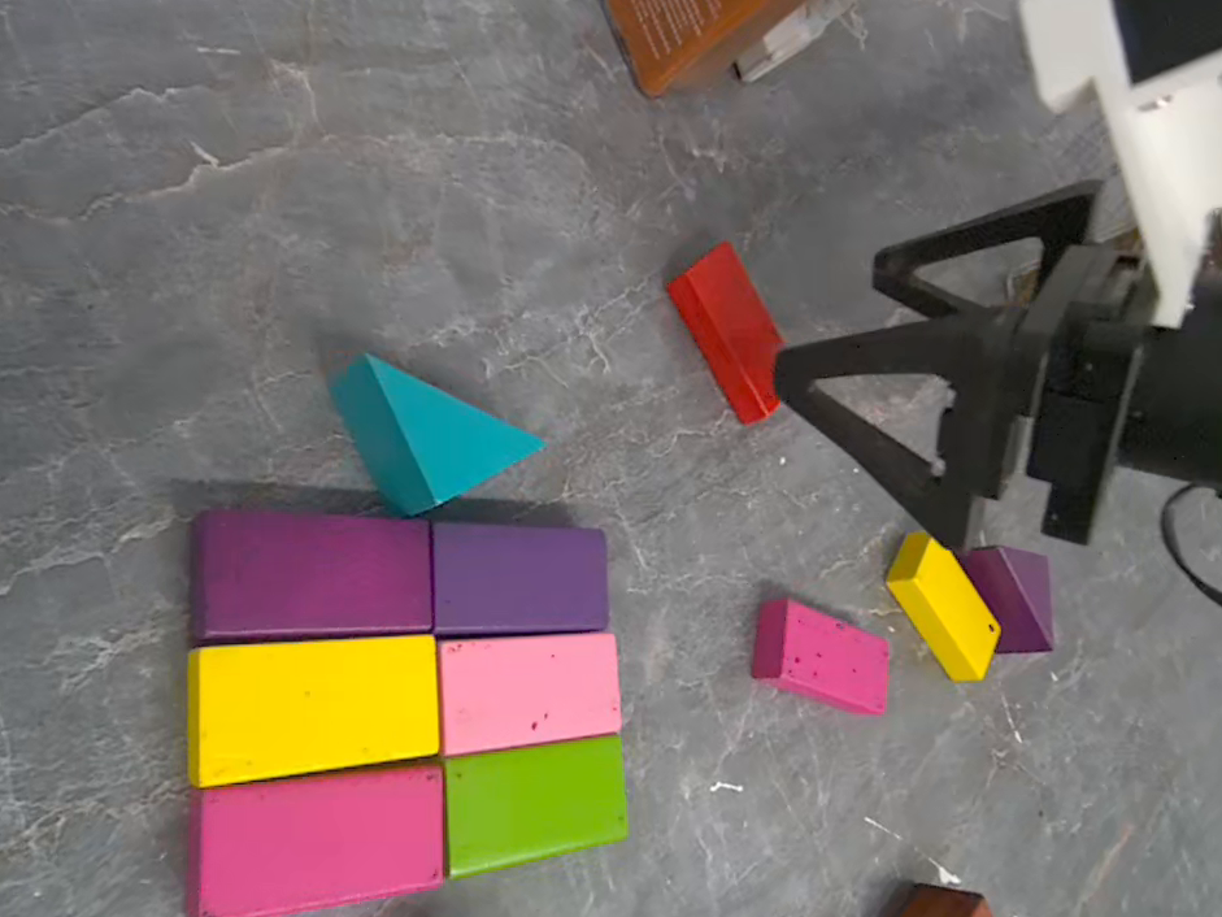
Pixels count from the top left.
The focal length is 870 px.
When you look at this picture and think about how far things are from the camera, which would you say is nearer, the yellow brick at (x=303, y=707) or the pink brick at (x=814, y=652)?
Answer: The yellow brick is closest.
